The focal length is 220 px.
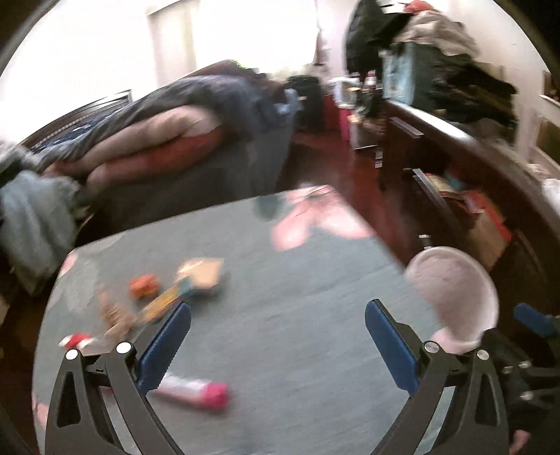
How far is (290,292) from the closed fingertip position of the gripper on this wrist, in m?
0.098

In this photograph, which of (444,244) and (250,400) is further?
(444,244)

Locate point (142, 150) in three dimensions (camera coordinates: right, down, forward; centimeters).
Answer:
(-38.0, -25.5, 48.0)

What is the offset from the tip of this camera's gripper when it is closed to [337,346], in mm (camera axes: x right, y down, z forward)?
(56, 63, 44)

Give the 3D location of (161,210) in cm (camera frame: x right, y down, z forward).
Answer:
(-34.4, -9.0, 57.4)

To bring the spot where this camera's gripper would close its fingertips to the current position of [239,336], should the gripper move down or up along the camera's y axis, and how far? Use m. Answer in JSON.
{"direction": "down", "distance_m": 0.058}

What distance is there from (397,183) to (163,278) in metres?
1.168

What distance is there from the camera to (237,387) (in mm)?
153

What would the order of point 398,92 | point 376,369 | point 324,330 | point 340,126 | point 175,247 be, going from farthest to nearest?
point 340,126 → point 398,92 → point 175,247 → point 324,330 → point 376,369

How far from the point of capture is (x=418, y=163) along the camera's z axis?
752 mm

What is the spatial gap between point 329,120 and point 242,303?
271.7cm

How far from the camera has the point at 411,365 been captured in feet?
0.185

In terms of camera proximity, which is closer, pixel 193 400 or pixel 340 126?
pixel 193 400

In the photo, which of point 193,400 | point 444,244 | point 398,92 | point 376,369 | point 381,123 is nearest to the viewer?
point 193,400

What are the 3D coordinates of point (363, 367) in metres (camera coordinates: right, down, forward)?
(0.077, 0.113, 0.155)

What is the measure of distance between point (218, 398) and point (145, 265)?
8.67 inches

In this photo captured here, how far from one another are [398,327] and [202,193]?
21.35 inches

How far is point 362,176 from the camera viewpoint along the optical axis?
1521mm

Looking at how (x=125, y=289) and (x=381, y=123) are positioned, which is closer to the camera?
(x=125, y=289)

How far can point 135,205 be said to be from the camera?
1.905 ft

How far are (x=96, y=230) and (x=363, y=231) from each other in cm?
87.2

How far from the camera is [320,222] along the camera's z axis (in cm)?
30.9

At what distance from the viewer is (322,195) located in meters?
0.364

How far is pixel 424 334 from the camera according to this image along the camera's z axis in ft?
0.541

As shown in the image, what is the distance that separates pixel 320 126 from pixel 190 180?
2.392m

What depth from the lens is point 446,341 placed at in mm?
152

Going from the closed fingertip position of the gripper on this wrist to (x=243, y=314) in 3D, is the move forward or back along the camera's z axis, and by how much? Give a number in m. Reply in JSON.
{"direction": "forward", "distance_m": 0.079}
